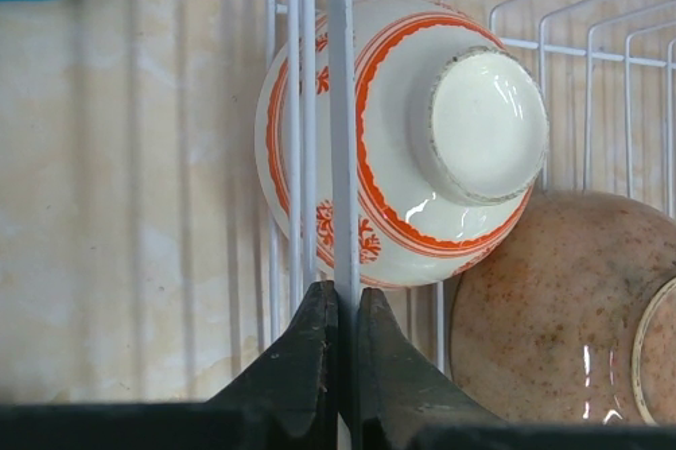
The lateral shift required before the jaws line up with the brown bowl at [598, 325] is 4 inches to the right.
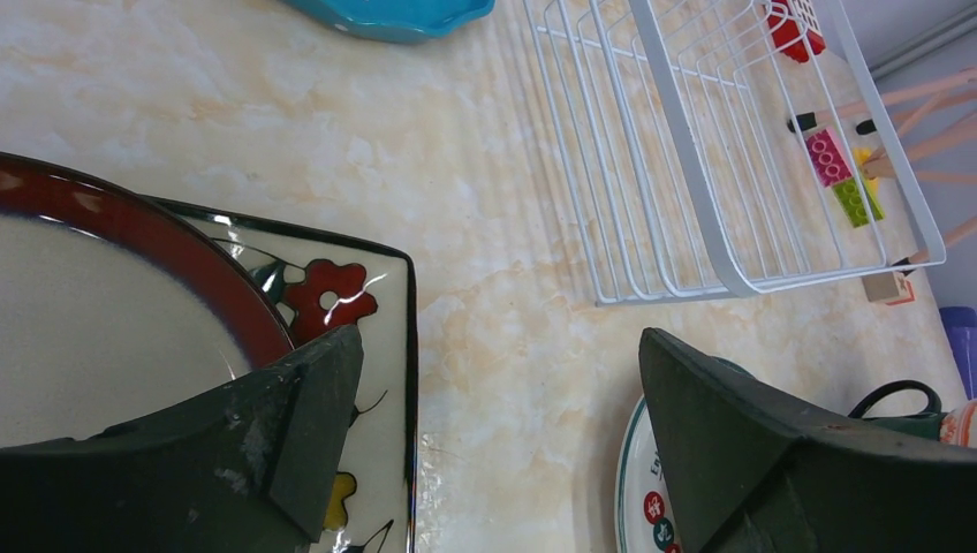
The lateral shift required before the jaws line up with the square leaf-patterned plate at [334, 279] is 3 inches to the left.
